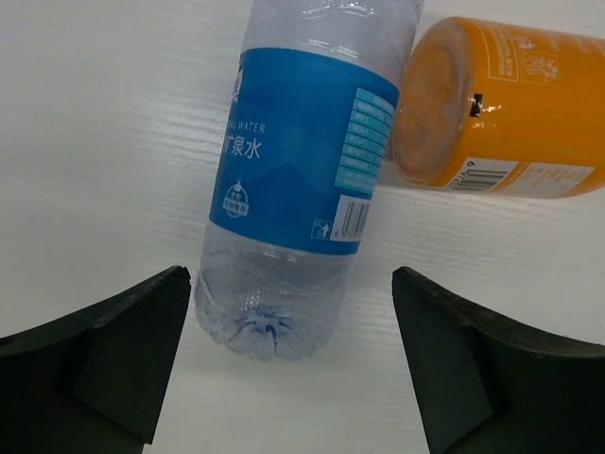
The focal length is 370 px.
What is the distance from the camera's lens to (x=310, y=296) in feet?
0.482

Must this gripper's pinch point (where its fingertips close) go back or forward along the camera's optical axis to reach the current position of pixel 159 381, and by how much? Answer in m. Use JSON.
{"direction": "back", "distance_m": 0.029}

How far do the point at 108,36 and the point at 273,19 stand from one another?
0.095 metres

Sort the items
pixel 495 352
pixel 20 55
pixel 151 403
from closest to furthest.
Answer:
pixel 495 352 → pixel 151 403 → pixel 20 55

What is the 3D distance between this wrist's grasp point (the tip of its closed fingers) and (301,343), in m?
0.033

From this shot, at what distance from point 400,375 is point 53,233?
194 mm

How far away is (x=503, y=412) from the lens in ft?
0.221

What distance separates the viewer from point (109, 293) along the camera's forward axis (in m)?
0.190

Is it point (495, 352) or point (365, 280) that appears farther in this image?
point (365, 280)

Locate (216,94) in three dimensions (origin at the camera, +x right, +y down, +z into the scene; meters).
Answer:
(-0.043, -0.066, 0.177)

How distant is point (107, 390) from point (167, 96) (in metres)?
0.137

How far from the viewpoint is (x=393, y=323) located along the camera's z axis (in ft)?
0.634

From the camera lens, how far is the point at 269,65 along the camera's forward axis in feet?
0.409

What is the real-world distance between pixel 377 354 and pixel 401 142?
109 millimetres

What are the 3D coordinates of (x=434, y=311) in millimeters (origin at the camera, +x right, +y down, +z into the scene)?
(36, 22, 102)

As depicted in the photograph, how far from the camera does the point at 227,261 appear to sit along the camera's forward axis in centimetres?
13.4

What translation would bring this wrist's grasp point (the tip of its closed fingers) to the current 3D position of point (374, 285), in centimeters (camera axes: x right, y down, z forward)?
(4.1, 1.1, 4.1)

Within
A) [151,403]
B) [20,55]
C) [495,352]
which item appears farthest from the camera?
[20,55]

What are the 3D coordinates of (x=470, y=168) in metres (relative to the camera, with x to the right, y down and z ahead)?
(0.057, -0.022, 0.126)

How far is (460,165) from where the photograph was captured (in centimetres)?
12.7

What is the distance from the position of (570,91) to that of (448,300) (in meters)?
0.084

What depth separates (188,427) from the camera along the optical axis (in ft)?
0.656

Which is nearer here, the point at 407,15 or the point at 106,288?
the point at 407,15

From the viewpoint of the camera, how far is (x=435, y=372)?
0.103 m

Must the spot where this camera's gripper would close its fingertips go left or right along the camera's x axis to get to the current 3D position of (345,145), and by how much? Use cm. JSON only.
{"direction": "right", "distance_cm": 1.9}

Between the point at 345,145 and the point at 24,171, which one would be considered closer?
the point at 345,145

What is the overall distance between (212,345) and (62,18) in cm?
17.4
